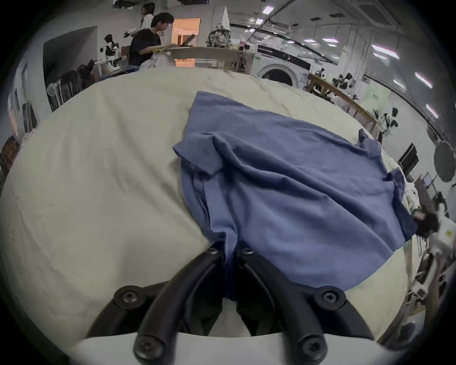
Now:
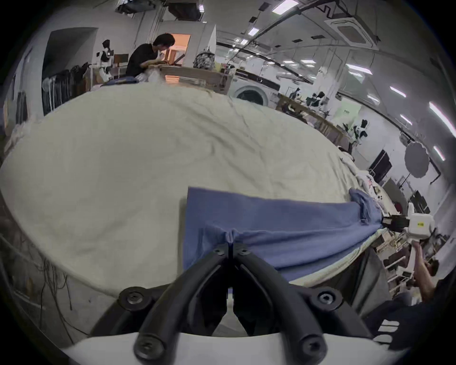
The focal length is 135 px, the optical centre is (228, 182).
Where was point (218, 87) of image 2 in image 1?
[237, 69]
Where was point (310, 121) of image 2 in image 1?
[337, 104]
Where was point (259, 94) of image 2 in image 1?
[287, 74]
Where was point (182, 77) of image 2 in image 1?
[197, 60]
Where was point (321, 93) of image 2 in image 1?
[349, 75]
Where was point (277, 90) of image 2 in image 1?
[308, 70]
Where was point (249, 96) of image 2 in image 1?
[276, 76]
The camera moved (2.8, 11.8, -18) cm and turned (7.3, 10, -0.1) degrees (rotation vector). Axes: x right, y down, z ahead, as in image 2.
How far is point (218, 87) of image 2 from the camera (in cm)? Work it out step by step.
In image 1: (237, 69)
Lens distortion: too large to triangulate
Depth ≈ 150.1 cm
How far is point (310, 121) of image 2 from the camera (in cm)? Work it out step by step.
In image 1: (337, 104)
Lens distortion: too large to triangulate
Depth ≈ 390.7 cm
